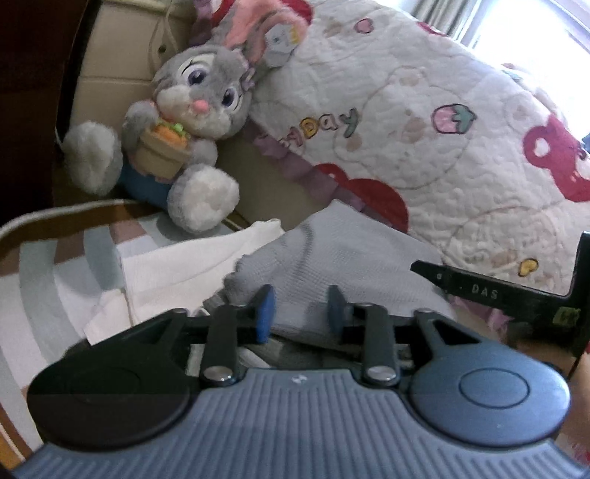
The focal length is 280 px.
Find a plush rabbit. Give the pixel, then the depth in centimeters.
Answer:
[189, 109], 41.1 centimeters

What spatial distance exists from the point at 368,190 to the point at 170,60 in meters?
0.451

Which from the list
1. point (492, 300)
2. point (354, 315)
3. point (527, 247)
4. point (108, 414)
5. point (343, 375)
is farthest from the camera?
point (527, 247)

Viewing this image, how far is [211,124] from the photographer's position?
45.5 centimetres

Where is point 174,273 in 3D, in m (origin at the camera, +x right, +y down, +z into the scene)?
(-0.113, 0.032, 0.244)

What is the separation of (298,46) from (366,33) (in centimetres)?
14.5

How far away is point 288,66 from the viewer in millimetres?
484

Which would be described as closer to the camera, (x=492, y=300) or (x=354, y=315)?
(x=354, y=315)

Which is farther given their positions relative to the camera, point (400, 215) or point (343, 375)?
point (400, 215)

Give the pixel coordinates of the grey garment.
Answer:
(342, 259)

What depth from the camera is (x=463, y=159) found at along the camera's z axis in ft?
1.292

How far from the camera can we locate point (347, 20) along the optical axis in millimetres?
449

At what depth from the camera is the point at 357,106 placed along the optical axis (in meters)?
0.454

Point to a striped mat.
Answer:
(45, 259)

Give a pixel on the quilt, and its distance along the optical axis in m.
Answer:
(424, 129), 0.415 m

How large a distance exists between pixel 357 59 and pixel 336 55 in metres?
0.043

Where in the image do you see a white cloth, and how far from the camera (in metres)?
[174,269], 0.246 metres

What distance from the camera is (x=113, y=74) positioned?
38.3cm

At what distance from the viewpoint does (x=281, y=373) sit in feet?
0.207

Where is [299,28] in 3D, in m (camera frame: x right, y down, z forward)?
(0.006, -0.419, 0.440)

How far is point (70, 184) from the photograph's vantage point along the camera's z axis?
13.58 inches

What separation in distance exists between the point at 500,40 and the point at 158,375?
9.719 ft
